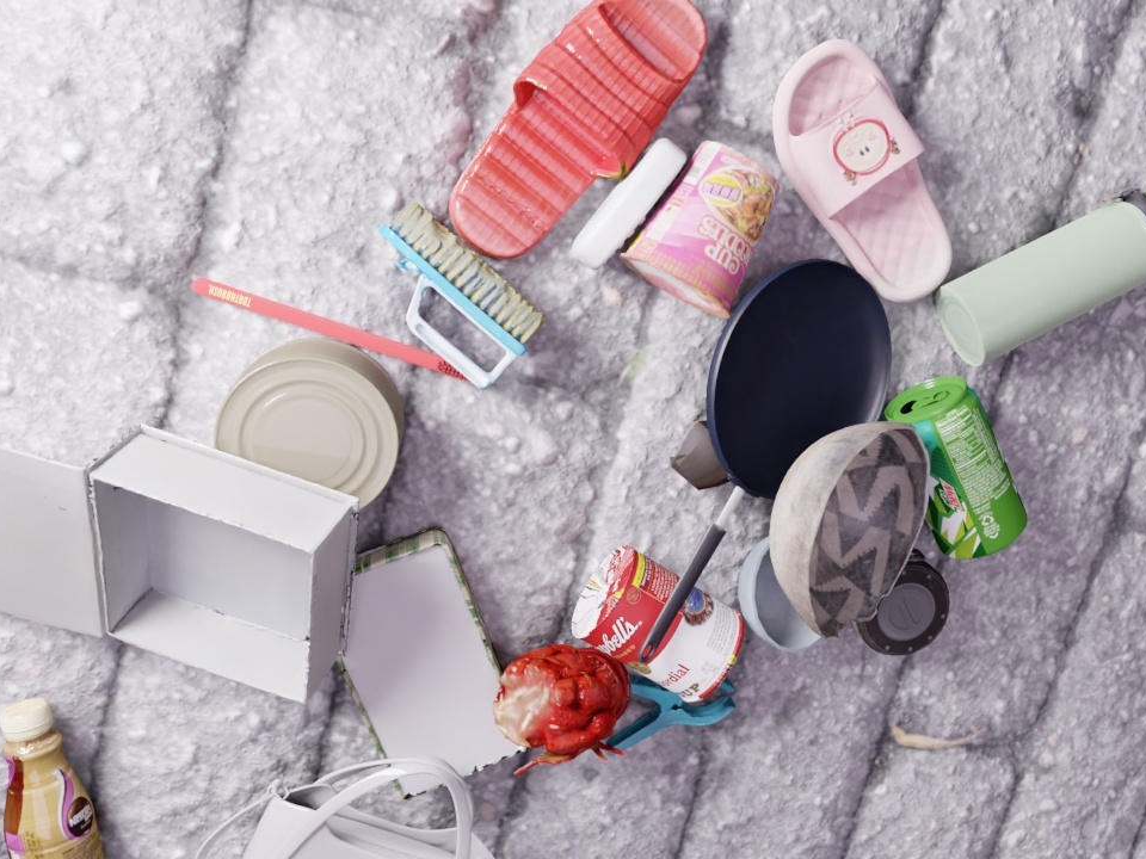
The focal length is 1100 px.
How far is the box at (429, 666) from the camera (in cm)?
88.7
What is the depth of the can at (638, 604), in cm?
91.0
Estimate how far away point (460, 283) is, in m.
0.790
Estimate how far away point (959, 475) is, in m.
0.906
